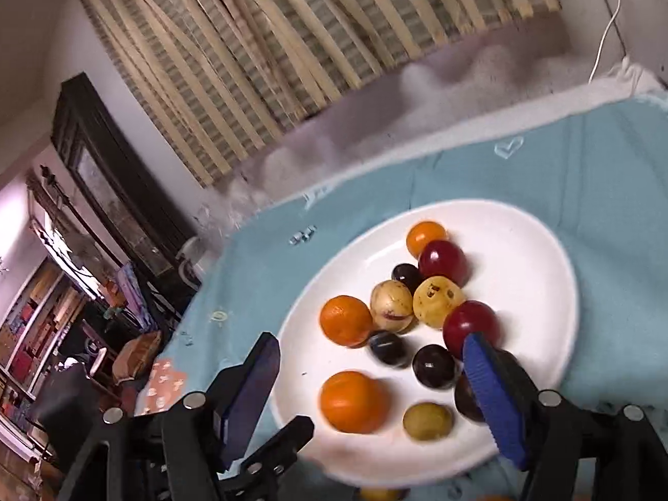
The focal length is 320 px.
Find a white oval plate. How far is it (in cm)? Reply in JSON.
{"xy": [524, 278], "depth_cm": 21.6}
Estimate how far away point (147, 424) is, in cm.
6.3
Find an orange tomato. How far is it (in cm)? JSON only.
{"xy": [353, 403], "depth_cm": 18.9}
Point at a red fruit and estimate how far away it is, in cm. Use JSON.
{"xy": [470, 317], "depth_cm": 18.5}
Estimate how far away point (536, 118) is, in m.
0.37
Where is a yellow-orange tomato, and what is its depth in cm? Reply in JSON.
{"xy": [422, 234], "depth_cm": 27.6}
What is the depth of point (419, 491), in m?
0.15
